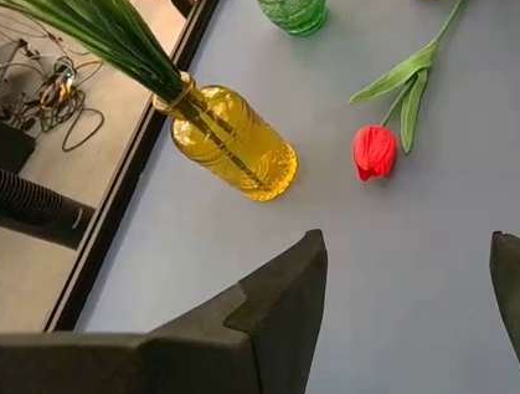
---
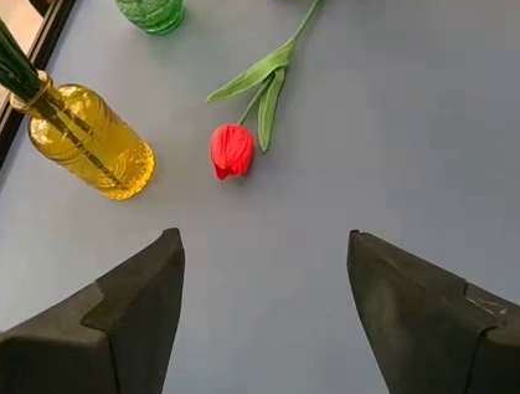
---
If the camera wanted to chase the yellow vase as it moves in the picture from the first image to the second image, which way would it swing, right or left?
left
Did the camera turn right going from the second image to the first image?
no
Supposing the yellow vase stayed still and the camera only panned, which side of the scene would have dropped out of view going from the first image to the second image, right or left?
left
